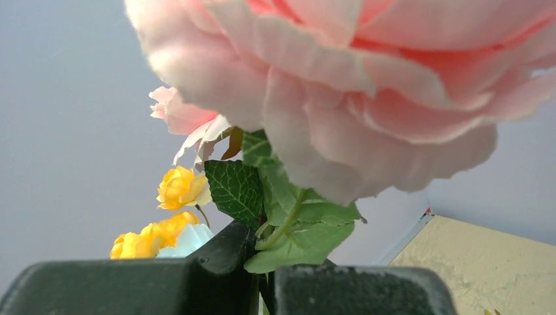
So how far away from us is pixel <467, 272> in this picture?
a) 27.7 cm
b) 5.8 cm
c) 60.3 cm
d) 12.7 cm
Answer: c
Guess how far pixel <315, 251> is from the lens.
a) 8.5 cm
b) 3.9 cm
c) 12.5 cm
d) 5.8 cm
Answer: a
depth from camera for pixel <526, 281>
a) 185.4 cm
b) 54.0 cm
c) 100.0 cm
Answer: b
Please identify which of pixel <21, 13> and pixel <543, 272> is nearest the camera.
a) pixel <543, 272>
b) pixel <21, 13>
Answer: b
